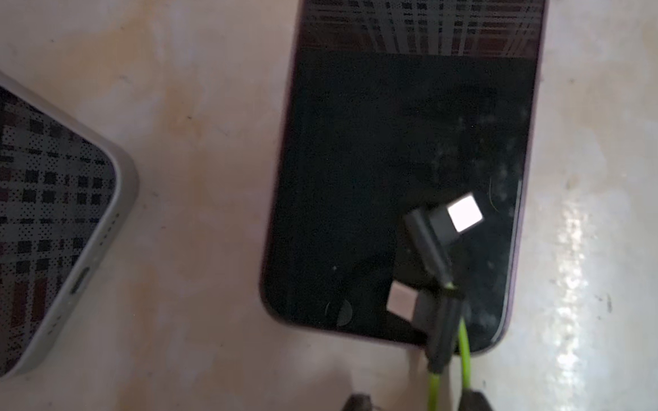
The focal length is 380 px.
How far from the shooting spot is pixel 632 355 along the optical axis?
94 millimetres

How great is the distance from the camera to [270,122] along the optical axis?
0.125 metres

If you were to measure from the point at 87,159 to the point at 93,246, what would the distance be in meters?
0.024

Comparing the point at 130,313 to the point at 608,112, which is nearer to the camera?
the point at 608,112

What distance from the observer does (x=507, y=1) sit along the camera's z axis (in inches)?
4.05

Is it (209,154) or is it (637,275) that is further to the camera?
(209,154)

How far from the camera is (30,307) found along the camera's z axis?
0.440 ft

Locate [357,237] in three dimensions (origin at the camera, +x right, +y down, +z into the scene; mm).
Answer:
(9, 8, 111)

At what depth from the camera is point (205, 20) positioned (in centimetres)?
13.2

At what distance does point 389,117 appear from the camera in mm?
110

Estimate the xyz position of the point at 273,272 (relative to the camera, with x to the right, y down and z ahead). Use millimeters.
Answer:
(-14, 18, 117)

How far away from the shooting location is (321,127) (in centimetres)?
11.5

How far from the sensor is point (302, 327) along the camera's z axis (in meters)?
0.115

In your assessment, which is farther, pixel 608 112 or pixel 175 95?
pixel 175 95

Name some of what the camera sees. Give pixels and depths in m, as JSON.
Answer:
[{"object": "plug", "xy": [443, 321], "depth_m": 0.094}, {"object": "phone", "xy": [411, 126], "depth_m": 0.108}]

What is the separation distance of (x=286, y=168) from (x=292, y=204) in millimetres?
10

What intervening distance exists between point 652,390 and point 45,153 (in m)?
0.191

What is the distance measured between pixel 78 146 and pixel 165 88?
29mm
